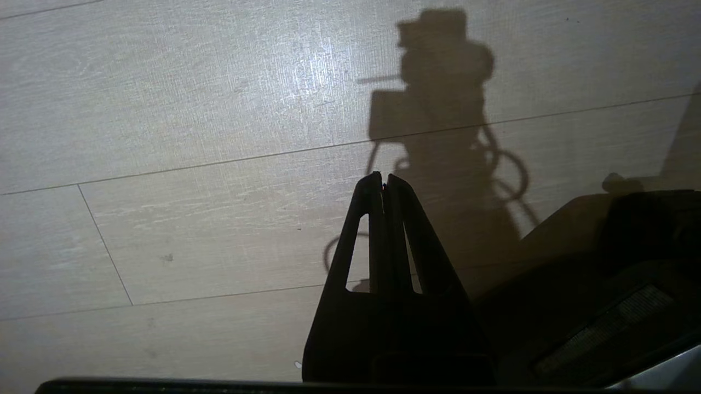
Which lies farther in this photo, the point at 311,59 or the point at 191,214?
the point at 191,214

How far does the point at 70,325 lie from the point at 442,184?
611 millimetres

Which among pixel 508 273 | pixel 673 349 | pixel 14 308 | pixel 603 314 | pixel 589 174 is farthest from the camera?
pixel 14 308

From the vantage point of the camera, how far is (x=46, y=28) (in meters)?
0.40

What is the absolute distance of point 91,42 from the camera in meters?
0.40

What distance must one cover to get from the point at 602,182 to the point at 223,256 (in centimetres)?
50.5

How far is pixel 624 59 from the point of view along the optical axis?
0.39 m

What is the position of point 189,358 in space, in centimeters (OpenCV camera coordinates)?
(-26.3, 25.8, 57.1)

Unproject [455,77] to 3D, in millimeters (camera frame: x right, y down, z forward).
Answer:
(117, -136, 401)

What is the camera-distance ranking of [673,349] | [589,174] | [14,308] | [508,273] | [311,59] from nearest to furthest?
[673,349] → [311,59] → [589,174] → [508,273] → [14,308]

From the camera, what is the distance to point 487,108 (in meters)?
0.41

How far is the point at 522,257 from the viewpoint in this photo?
0.48 metres

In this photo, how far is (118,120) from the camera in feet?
1.41

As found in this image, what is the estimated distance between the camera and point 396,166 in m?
0.44

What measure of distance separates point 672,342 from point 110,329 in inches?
27.00

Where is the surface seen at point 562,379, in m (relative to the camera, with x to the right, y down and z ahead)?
(0.167, 0.143, 0.279)

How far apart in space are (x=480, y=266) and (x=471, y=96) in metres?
0.23

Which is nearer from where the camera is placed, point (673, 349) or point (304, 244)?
point (673, 349)

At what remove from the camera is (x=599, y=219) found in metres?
0.46

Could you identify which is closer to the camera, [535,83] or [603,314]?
[603,314]

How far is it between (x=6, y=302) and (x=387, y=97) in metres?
0.65

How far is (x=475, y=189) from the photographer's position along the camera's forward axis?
449mm

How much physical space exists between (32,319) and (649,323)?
0.79 metres
